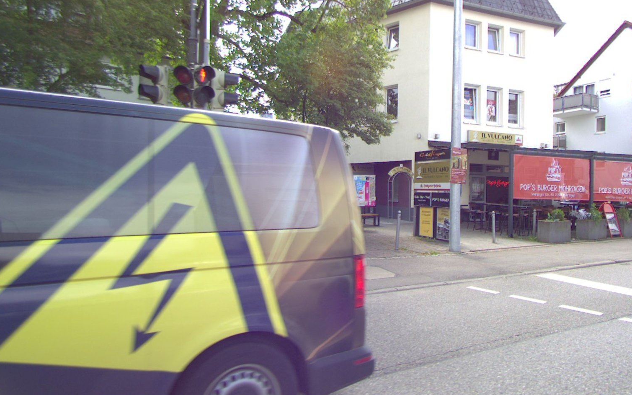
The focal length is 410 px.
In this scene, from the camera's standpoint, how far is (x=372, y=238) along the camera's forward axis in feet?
8.57

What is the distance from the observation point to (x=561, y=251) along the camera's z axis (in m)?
9.29

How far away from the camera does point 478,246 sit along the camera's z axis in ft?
33.0

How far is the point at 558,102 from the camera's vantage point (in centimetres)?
3033

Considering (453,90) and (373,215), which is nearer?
(373,215)

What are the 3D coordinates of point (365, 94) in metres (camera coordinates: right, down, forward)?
(1.44, -2.87, 11.74)

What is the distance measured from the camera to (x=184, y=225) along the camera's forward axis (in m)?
2.14

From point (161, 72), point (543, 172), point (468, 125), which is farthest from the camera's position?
point (468, 125)

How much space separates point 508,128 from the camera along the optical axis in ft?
60.9

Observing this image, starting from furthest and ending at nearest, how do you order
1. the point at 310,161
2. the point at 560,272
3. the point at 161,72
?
1. the point at 560,272
2. the point at 161,72
3. the point at 310,161

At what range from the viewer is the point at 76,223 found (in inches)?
76.9

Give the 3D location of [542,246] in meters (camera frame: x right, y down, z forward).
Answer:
(5.77, 1.20, 10.14)

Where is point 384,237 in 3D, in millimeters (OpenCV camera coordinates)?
(454, 251, 2688)

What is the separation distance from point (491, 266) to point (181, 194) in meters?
7.07

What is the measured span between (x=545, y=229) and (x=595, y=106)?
24555mm

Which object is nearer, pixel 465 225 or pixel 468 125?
pixel 465 225

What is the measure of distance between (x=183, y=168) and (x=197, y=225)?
11.7 inches

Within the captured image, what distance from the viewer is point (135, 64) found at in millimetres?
6414

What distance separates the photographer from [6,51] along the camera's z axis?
6.85 meters

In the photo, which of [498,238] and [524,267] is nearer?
[524,267]

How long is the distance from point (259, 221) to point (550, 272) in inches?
278

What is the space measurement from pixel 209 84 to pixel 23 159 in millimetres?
4542

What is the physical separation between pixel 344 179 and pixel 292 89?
32.7 ft
